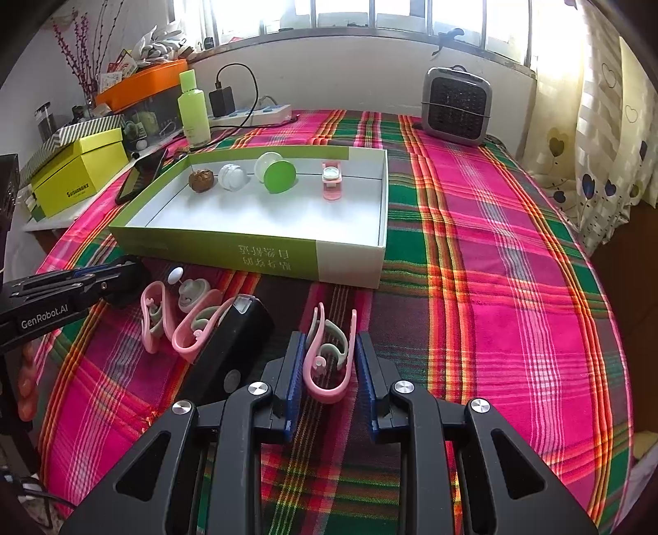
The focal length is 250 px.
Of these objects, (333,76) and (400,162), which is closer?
(400,162)

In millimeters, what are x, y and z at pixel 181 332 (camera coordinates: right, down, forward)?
(-82, 32, 124)

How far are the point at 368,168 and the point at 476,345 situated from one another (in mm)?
194

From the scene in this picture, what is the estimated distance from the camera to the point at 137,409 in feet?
0.35

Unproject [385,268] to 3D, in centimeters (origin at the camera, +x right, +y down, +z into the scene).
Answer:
(4.0, -0.5, 17.1)

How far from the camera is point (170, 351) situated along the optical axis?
0.437 feet

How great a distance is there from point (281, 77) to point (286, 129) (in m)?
0.28

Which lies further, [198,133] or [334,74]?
[334,74]

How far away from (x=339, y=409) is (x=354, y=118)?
49.7 centimetres

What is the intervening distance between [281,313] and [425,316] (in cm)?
8.8

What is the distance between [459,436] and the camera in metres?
0.06

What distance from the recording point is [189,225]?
0.21 m

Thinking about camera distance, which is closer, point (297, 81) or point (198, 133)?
point (198, 133)

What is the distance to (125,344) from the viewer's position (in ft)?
0.44

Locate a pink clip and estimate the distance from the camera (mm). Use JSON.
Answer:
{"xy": [327, 371], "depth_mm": 115}

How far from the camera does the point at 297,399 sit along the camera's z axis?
3.36 inches

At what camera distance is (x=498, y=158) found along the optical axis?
32.7 cm

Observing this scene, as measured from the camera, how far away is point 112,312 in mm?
152
